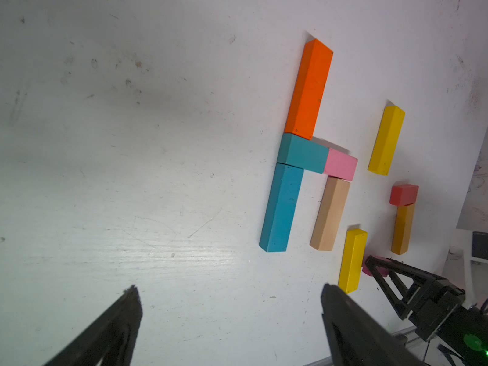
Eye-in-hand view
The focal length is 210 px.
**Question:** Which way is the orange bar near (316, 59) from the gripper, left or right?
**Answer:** right

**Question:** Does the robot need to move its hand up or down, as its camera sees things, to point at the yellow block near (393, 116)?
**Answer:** up

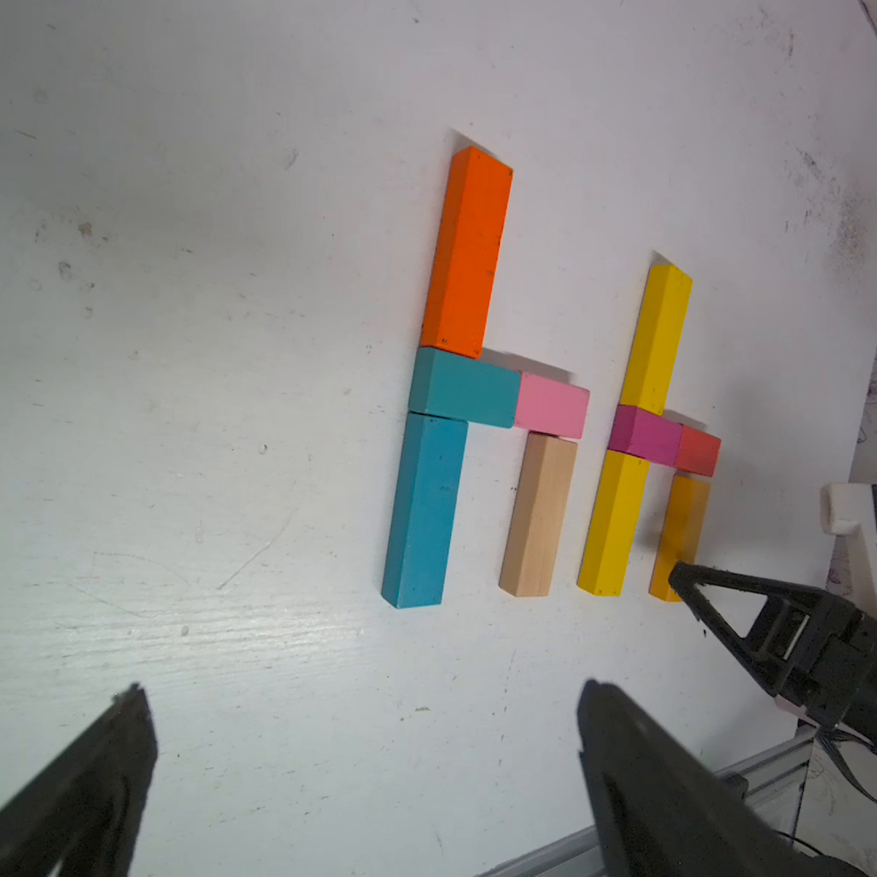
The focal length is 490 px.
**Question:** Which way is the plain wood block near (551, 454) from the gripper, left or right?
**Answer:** right

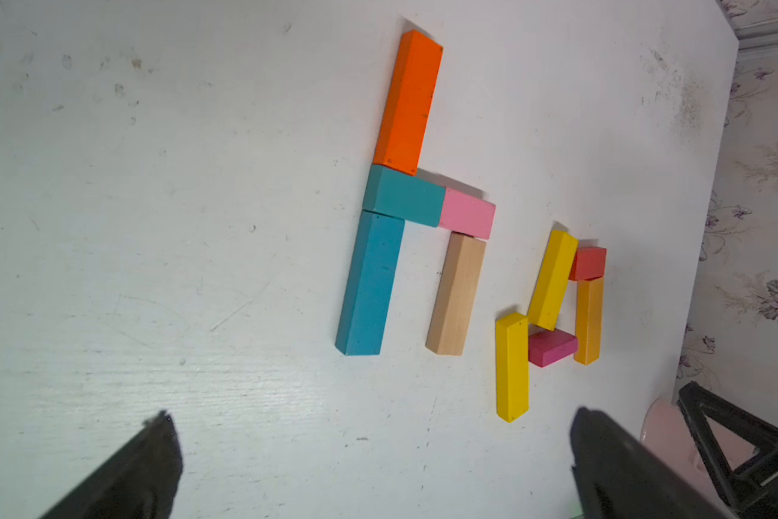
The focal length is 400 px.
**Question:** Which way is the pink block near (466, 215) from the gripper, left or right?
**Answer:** right

